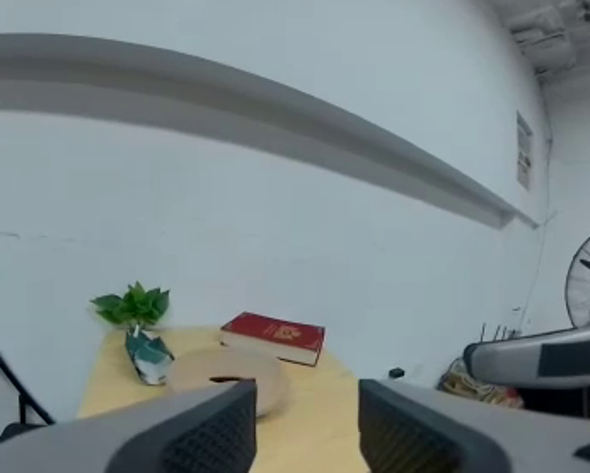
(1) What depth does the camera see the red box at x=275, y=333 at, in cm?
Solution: I'd say 69.5 cm.
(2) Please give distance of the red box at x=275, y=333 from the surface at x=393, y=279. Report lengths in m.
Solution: Estimated: 0.691 m.
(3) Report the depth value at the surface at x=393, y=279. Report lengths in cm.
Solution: The surface at x=393, y=279 sits about 114.6 cm away.
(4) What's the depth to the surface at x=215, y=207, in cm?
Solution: 77.7 cm or so.
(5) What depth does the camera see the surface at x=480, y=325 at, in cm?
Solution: Close to 167.6 cm.
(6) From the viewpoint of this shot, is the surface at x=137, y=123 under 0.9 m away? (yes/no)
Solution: yes
